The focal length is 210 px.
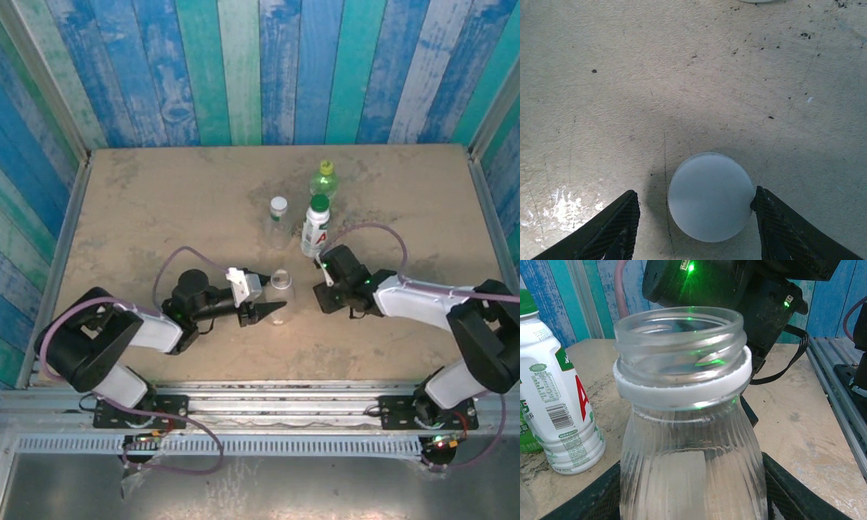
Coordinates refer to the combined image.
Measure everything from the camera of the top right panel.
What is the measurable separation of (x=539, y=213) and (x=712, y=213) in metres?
0.087

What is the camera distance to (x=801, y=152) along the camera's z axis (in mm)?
106

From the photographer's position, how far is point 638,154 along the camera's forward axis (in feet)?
0.352

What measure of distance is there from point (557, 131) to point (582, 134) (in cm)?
1.3

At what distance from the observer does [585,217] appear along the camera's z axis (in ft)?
0.347

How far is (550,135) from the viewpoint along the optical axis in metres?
0.108

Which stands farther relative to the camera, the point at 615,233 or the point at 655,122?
the point at 655,122

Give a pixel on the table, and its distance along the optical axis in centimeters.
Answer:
(683, 81), 10.9 centimeters

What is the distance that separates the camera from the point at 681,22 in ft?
0.364

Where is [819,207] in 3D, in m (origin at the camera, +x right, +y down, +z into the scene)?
(0.062, 0.039, 0.105)

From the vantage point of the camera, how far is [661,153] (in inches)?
4.22

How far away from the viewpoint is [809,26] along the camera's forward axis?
110 mm

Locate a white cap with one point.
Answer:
(709,196)

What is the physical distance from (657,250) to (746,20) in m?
0.126

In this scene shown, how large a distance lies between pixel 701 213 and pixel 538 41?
12.1 centimetres

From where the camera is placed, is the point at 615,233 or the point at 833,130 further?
the point at 833,130

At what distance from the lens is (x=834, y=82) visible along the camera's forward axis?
0.108 metres

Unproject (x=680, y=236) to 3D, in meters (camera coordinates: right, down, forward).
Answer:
(-0.007, 0.053, 0.105)

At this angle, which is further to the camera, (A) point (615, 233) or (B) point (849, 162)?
(B) point (849, 162)
